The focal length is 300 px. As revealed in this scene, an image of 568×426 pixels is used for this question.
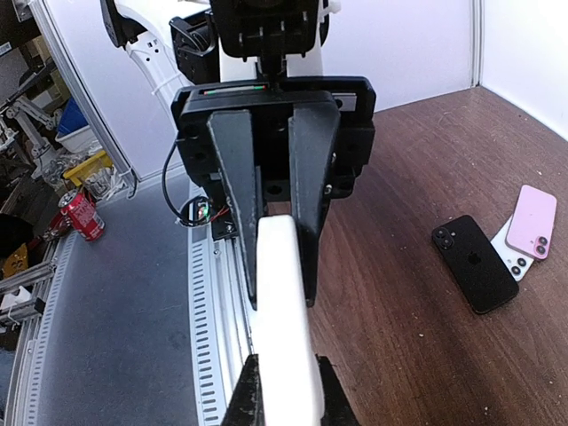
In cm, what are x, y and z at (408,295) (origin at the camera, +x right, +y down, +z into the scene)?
(15.3, 10.8, 35.2)

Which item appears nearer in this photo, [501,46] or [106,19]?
[106,19]

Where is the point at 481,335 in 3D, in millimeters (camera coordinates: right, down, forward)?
(229, 148, 285)

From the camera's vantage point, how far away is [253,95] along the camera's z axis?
129 millimetres

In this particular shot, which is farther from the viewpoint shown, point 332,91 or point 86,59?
point 86,59

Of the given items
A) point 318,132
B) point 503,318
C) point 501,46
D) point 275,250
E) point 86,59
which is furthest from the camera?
point 501,46

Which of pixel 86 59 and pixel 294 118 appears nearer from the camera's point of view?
pixel 294 118

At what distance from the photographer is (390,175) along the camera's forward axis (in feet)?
1.695

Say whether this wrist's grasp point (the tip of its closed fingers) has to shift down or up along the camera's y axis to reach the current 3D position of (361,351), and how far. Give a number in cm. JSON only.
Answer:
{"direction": "down", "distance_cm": 10.8}

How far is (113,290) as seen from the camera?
47.0 cm

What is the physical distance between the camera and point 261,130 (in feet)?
0.439

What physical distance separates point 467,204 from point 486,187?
0.202 ft

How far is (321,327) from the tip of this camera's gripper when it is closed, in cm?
27.7

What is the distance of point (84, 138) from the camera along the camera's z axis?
742mm

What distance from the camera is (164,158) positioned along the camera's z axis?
69.9 cm

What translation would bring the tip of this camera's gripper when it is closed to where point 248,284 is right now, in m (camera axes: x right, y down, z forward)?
(-0.015, -0.029, 0.010)

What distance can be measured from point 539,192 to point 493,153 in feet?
0.451

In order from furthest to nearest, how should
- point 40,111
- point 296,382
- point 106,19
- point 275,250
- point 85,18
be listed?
point 40,111, point 85,18, point 106,19, point 275,250, point 296,382

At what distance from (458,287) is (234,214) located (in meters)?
0.345

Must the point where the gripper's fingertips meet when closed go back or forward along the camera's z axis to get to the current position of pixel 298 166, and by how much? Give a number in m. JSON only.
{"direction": "forward", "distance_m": 0.021}

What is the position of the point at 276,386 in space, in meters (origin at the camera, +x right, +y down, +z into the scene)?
(-0.003, 0.040, 0.061)

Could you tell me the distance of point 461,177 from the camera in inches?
18.53

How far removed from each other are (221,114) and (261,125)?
0.064 ft

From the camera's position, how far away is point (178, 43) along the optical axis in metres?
0.230

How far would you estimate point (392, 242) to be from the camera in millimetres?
416

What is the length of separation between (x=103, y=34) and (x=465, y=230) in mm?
760

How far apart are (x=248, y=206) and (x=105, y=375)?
437 millimetres
